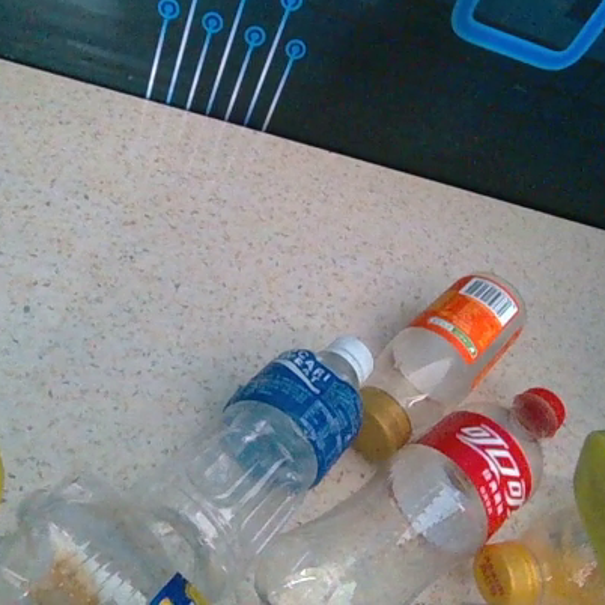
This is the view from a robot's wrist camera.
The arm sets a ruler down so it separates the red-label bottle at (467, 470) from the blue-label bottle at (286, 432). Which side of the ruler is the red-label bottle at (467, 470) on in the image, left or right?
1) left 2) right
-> 2
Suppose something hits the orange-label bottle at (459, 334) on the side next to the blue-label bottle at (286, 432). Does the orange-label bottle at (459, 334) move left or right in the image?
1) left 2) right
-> 2
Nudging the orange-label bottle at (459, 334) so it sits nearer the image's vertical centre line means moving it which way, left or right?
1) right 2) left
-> 2
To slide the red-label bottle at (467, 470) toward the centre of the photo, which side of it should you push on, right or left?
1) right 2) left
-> 1
